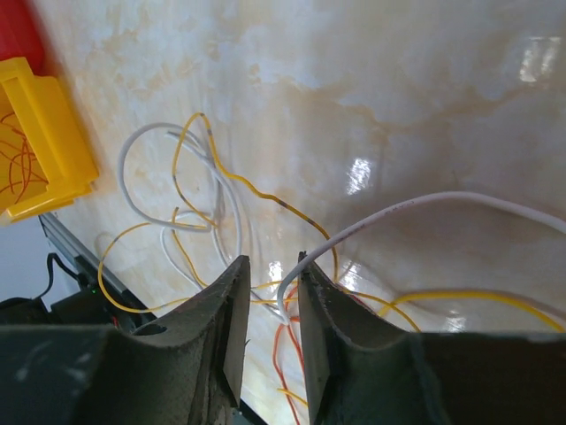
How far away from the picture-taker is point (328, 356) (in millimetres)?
65

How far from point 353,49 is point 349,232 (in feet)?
0.228

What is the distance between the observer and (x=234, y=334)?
0.302 ft

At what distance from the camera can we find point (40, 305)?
43.3cm

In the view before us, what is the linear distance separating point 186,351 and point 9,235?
78.4 cm

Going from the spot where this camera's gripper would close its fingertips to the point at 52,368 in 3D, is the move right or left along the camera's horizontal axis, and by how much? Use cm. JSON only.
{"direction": "left", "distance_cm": 1.7}

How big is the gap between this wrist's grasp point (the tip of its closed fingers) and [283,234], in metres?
0.029

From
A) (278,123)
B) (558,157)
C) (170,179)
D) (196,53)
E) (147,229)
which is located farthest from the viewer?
(147,229)

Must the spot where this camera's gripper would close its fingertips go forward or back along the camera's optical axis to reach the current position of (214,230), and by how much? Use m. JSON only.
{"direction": "forward", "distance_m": 0.072}

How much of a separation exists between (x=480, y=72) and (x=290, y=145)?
7.7cm

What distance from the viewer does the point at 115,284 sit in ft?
1.458

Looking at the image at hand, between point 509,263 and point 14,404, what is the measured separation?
0.120m

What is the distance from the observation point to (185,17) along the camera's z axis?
0.167 meters

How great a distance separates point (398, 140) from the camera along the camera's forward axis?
0.116 metres

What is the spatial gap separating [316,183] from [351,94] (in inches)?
1.60

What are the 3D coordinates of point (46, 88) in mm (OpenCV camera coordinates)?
(-210, -112, 303)

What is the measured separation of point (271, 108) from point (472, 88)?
80 mm

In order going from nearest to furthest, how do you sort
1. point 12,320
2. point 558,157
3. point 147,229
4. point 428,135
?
point 558,157 < point 428,135 < point 147,229 < point 12,320

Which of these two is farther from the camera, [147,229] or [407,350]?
[147,229]

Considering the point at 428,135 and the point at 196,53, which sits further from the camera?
the point at 196,53

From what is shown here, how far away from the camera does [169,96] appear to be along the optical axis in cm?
20.1

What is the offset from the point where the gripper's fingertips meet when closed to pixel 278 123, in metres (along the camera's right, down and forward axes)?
(0.002, -0.060, 0.001)

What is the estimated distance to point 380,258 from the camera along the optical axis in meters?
0.139

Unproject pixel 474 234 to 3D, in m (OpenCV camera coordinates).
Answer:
(0.061, 0.006, 0.109)

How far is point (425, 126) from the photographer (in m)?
0.108

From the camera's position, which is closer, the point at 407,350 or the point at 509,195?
the point at 407,350

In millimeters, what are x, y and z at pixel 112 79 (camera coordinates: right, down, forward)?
(-121, -97, 244)
